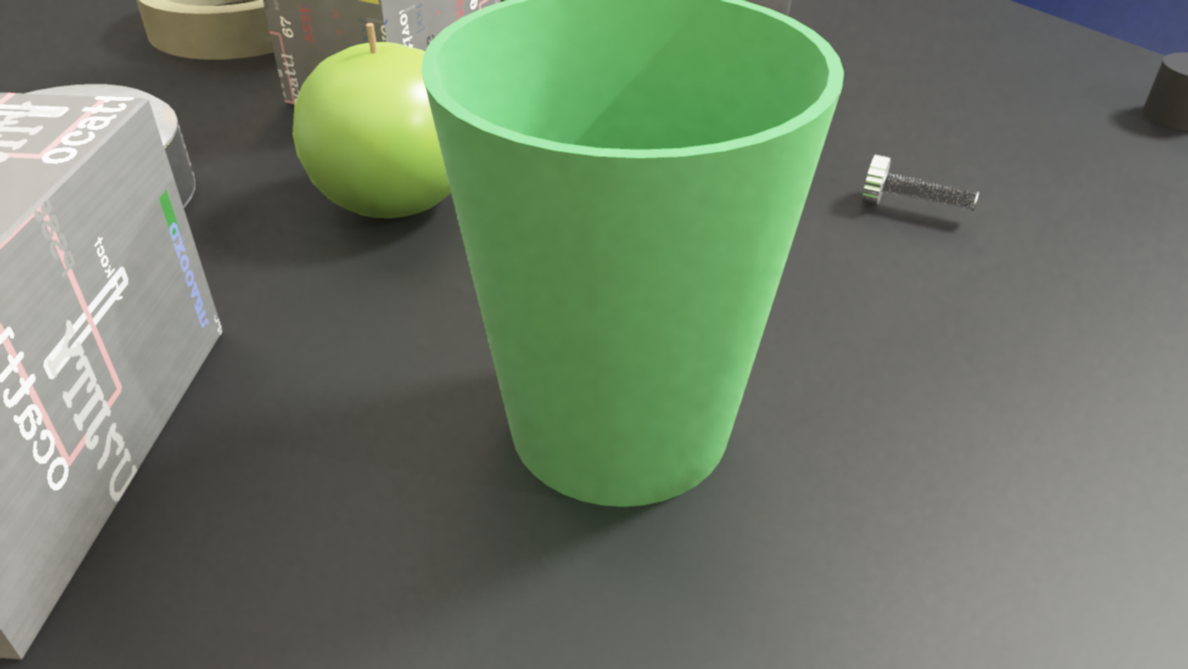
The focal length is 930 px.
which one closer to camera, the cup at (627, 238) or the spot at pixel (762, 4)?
For the cup at (627, 238) versus the spot at pixel (762, 4), closer to the camera is the cup at (627, 238).
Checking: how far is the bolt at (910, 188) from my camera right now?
From the viewpoint of this photo, the bolt at (910, 188) is 0.363 metres away.
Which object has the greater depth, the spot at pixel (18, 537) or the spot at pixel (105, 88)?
Given the spot at pixel (18, 537) and the spot at pixel (105, 88), the farther one from the lens is the spot at pixel (105, 88).
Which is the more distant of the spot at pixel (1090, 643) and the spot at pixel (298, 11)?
Of the pair the spot at pixel (1090, 643) and the spot at pixel (298, 11), the one farther out is the spot at pixel (298, 11).
